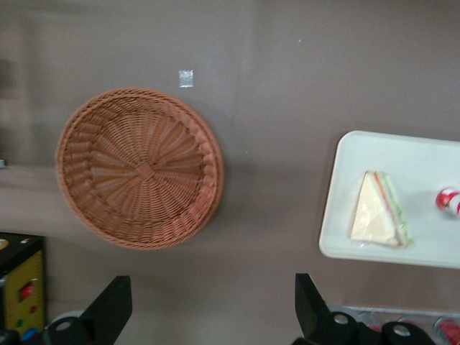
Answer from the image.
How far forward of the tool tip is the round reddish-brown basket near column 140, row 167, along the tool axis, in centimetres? The round reddish-brown basket near column 140, row 167: 37.7 cm.
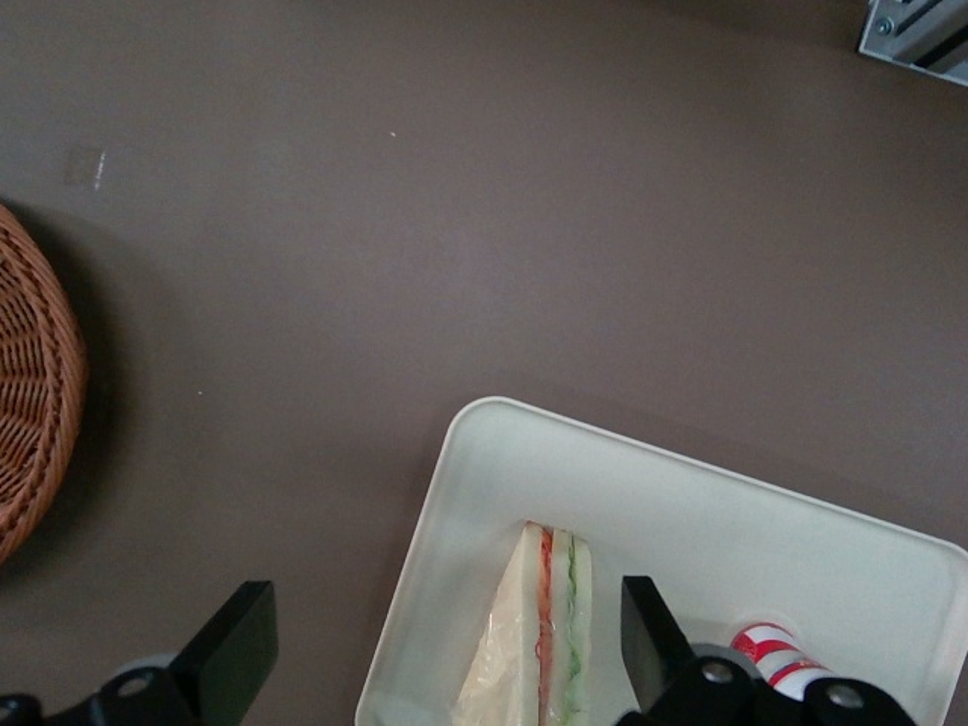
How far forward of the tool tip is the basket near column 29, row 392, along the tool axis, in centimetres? The basket near column 29, row 392: 23.2 cm.
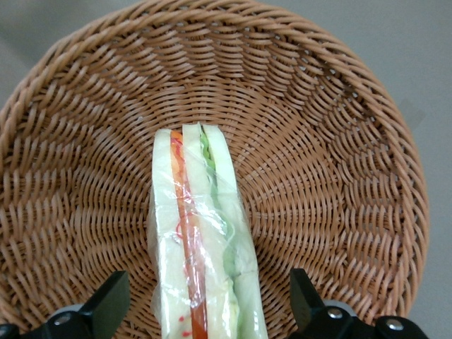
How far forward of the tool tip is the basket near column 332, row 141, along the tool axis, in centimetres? The basket near column 332, row 141: 6.0 cm.
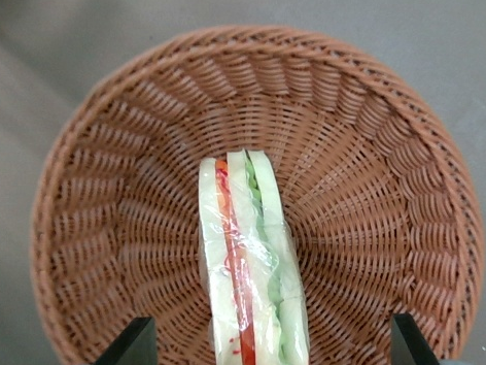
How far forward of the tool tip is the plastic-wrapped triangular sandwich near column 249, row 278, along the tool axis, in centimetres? The plastic-wrapped triangular sandwich near column 249, row 278: 5.0 cm.
